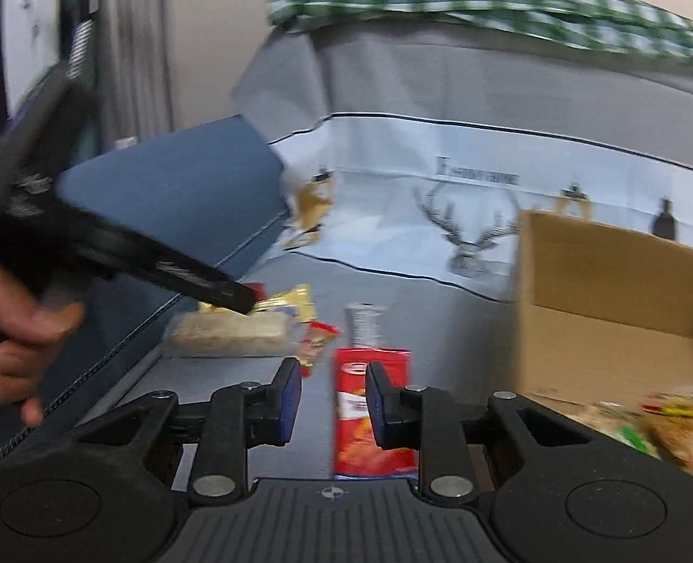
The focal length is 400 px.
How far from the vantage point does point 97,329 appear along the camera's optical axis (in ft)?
0.952

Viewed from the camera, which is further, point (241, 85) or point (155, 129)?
point (155, 129)

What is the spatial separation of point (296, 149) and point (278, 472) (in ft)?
1.406

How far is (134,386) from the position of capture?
326mm

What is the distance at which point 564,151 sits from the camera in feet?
1.723

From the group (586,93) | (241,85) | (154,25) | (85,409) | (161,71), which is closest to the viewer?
(85,409)

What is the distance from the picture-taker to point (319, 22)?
54.5cm

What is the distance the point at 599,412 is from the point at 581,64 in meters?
0.518

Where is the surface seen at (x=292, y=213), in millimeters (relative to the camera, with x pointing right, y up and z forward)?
(-84, 106, 614)

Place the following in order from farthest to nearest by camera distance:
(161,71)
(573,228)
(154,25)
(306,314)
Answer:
(161,71) → (154,25) → (306,314) → (573,228)

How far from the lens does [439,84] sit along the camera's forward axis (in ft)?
1.826

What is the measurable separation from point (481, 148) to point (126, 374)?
557 mm

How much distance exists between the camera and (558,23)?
45.4 centimetres

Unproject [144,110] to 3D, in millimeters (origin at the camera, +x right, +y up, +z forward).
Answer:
(-485, 414, 821)

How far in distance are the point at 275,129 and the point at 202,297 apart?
0.427 metres

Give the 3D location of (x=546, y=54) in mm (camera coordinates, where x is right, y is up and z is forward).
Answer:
(307, 343, 487)

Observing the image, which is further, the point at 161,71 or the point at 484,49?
the point at 161,71

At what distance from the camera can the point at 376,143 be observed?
1.957 ft

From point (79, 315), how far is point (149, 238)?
0.067m

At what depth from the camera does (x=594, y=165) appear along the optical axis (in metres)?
0.513

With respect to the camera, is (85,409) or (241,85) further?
(241,85)

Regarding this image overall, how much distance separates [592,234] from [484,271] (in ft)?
0.583

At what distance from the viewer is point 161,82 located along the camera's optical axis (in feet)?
2.757
